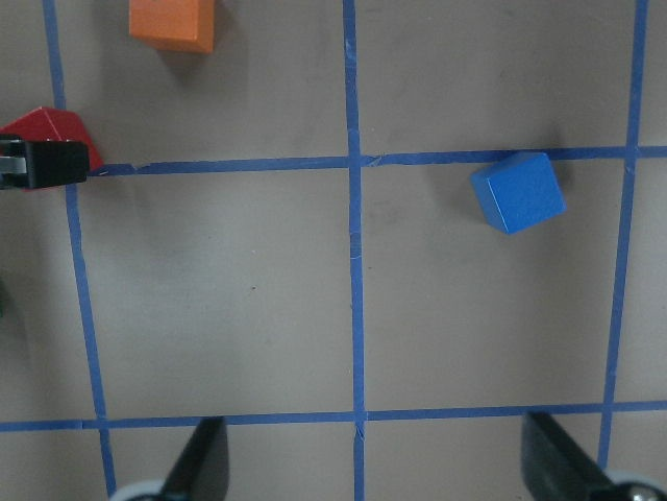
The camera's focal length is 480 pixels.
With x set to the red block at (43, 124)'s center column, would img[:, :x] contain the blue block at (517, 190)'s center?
no
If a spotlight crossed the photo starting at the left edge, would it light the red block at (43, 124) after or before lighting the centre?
before
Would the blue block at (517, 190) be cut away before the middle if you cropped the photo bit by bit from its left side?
no
